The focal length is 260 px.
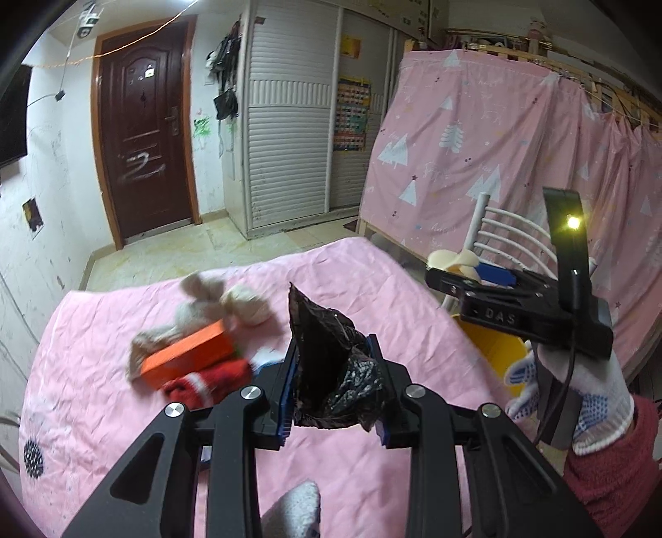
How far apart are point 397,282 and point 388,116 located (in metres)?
1.49

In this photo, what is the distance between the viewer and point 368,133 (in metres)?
2.03

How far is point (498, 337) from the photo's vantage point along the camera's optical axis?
45.5 centimetres

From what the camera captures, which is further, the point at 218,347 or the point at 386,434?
the point at 218,347

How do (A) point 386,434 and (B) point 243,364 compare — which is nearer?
(A) point 386,434

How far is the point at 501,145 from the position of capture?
35.99 inches

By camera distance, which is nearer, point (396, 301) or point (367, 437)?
point (367, 437)

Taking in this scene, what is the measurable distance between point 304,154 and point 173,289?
5.810 ft

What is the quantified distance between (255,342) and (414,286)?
0.696ft

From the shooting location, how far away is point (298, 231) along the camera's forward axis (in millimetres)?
2070

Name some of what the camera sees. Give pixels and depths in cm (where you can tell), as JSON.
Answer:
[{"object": "crumpled black plastic bag", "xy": [331, 368], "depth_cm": 9.0}, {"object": "yellow bin", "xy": [492, 348], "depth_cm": 47.2}, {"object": "pink bedspread", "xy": [104, 414]}]

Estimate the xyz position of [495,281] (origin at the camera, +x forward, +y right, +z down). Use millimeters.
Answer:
(230, 174, -1)

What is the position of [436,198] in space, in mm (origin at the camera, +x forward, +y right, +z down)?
(1259, 569, -455)

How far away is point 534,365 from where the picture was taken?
6.01 inches

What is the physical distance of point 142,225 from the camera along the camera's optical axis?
1.80 meters

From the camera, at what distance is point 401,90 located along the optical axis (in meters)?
1.23

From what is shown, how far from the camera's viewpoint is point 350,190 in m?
2.28

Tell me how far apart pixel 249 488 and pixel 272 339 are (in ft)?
0.73
